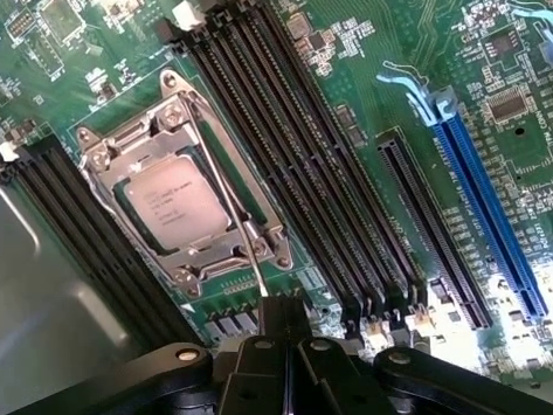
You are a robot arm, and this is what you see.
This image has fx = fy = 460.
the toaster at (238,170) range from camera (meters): no toaster in view
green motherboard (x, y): (340,40)
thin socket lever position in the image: (239,225)
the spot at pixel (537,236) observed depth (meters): 0.181
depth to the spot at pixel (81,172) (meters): 0.224
